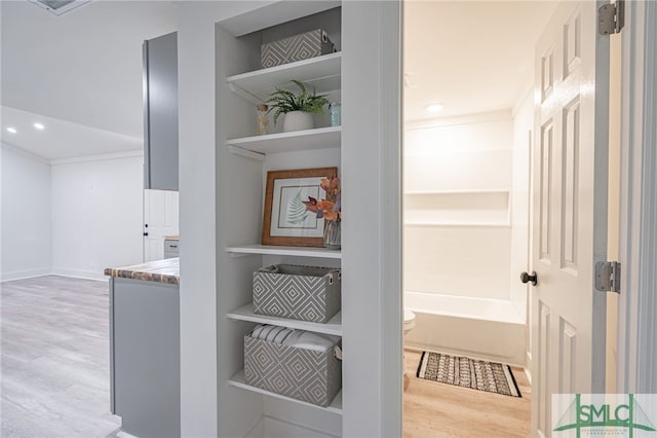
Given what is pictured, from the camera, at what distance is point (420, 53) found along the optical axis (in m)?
2.03

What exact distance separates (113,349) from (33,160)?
251 inches

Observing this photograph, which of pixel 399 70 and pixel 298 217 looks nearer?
pixel 399 70

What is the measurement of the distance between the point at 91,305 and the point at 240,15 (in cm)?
452

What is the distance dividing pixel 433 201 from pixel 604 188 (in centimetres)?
252

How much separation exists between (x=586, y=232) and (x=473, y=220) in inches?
93.7

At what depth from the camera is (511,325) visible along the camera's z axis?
249cm

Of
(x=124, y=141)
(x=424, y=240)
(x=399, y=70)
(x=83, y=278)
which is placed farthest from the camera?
(x=83, y=278)

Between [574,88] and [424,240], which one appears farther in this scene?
[424,240]

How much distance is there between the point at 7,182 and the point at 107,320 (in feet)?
13.8

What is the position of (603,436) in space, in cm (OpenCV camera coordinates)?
(89, 70, 98)

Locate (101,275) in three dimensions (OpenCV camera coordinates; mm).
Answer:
(-4207, 1035, 5625)

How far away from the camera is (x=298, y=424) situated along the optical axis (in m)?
1.65

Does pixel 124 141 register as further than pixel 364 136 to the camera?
Yes

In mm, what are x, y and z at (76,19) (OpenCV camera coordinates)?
(-1508, -1195, 1819)

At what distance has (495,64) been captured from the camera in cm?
218

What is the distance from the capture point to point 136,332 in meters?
1.62

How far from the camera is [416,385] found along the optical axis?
225 cm

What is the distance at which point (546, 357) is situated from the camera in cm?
137

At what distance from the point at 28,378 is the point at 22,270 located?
488 centimetres

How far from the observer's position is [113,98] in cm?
306

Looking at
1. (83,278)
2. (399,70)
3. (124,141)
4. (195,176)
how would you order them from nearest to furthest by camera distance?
1. (399,70)
2. (195,176)
3. (124,141)
4. (83,278)

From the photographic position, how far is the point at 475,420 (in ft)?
6.17
